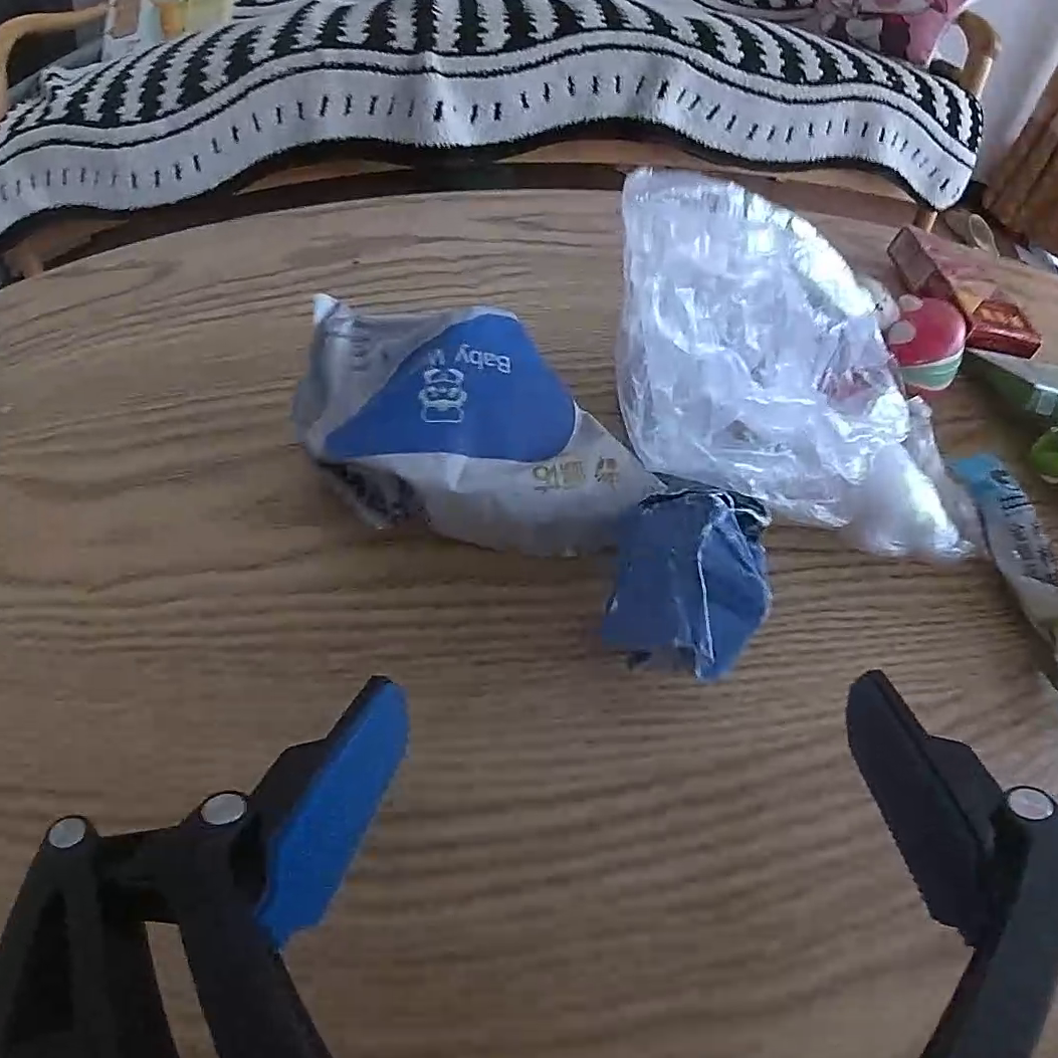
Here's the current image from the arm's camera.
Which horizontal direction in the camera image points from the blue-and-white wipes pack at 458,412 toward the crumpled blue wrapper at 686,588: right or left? right
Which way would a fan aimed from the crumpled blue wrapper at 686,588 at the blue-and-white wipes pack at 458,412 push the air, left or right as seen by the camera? left
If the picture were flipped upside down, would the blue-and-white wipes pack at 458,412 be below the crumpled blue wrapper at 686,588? yes
